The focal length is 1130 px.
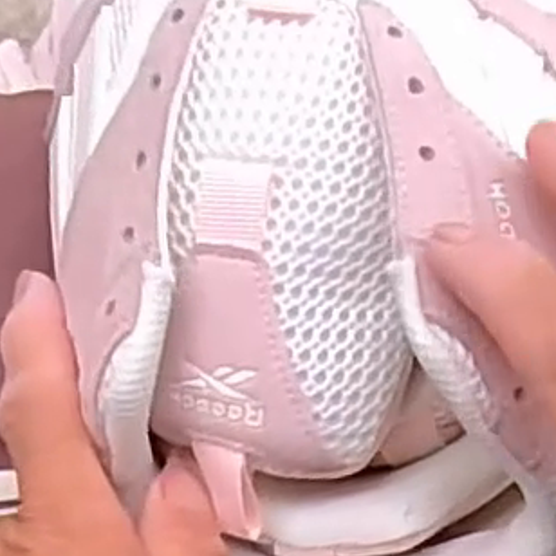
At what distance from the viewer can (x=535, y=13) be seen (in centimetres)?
28.4

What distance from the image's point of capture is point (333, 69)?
0.26 meters

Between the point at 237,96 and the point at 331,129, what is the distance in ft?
0.07

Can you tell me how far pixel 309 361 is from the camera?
0.25 meters

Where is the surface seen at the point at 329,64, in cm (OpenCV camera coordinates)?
(1.2, -4.8, 25.6)

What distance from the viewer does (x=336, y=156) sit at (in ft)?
0.83

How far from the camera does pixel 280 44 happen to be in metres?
0.26

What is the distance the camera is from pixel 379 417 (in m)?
0.26

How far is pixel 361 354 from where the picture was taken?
0.25 m

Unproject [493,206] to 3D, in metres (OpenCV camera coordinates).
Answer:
(0.047, -0.016, 0.245)

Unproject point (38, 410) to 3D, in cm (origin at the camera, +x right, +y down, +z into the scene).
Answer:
(-5.3, 2.9, 25.6)

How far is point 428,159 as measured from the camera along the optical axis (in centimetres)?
24.3

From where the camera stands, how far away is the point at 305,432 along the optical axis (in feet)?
0.82

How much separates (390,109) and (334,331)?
0.166 feet
